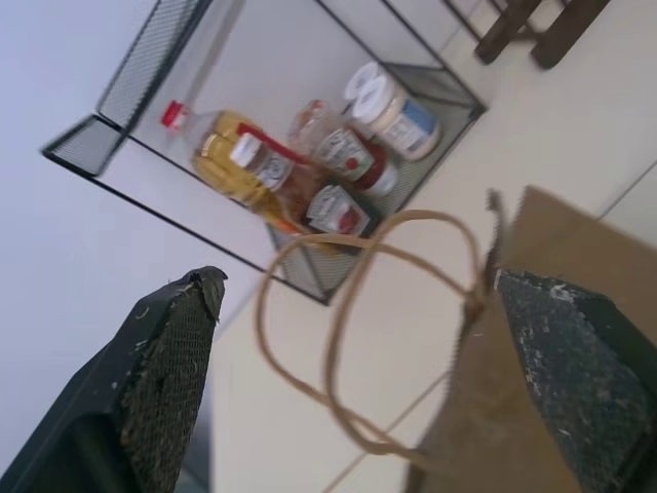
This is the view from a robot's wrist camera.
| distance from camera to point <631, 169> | 28 cm |
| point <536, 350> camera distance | 8 cm |
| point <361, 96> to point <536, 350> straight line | 44 cm |
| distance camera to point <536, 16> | 44 cm |
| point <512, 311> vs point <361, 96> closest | Point <512, 311> |
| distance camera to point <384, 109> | 44 cm |
